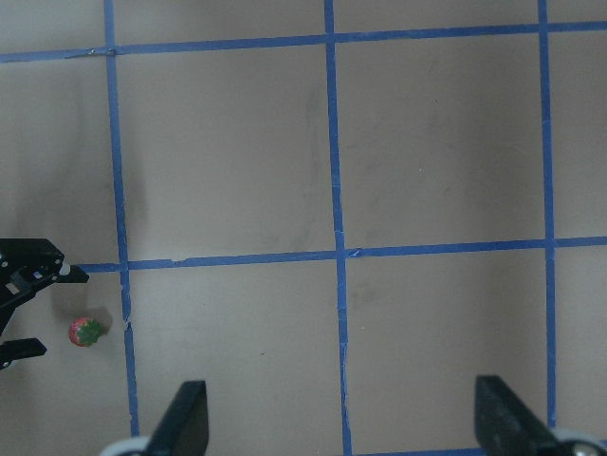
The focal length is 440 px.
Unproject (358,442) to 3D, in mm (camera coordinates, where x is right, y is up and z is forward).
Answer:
(61, -243, 504)

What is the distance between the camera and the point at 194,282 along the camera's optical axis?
1.616ft

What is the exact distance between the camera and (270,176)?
0.49 m

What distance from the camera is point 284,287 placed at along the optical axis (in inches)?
19.43

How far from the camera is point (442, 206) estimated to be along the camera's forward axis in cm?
48.8

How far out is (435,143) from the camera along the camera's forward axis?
484 mm

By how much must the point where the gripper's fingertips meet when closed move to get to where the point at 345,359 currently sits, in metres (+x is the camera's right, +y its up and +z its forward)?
(0.034, -0.089, 0.338)

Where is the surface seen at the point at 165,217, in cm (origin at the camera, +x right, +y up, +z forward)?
(-15.4, 1.4, 48.9)

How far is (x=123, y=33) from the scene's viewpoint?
1.567 ft

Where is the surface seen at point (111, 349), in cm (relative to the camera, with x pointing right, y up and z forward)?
(-21.8, -13.5, 49.6)

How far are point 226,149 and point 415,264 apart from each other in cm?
24.6

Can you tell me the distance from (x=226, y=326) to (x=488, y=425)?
39.3cm

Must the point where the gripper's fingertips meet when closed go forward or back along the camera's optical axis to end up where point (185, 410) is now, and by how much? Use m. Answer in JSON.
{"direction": "back", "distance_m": 0.037}

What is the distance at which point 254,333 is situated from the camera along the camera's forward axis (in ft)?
1.63

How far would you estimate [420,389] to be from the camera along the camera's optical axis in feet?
1.64

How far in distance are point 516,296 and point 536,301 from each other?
2.3cm

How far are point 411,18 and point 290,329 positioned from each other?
365 millimetres

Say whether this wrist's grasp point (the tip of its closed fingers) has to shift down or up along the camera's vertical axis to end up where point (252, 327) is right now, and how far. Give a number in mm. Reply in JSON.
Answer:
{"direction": "down", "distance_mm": 52}

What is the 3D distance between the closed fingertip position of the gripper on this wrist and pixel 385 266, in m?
0.34

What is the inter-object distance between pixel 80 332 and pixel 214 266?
156 mm

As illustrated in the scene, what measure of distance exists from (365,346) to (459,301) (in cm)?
11.7

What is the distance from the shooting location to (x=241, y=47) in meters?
0.48
